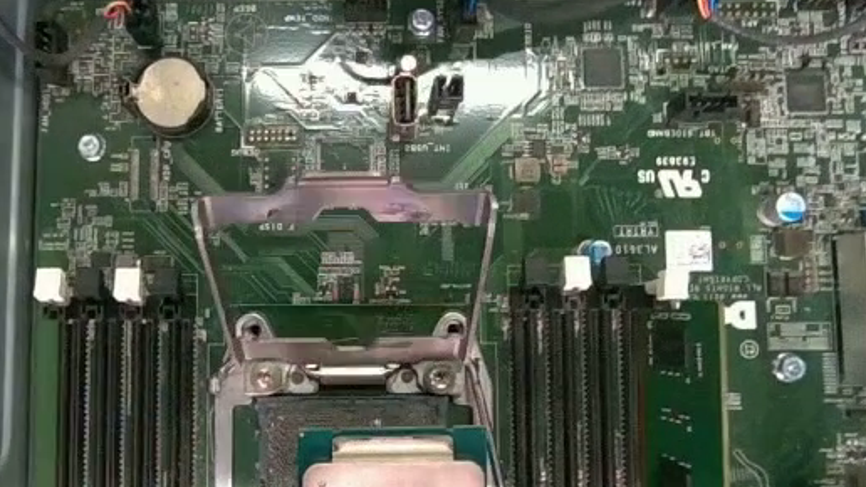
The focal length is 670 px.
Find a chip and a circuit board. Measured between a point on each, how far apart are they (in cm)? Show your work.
Chip: pixel (804, 86), depth ≈ 18.8 cm
Circuit board: pixel (640, 133), depth ≈ 18.8 cm
Gap across the image ≈ 4.9 cm
Depth gap = 18.8 - 18.8 = 0.0 cm
Distance = sqrt(gap across the image^2 + depth gap^2) = sqrt(4.9^2 + 0.0^2) = 4.9 cm
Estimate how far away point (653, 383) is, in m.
0.172
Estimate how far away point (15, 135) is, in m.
0.184
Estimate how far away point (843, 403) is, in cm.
18.1
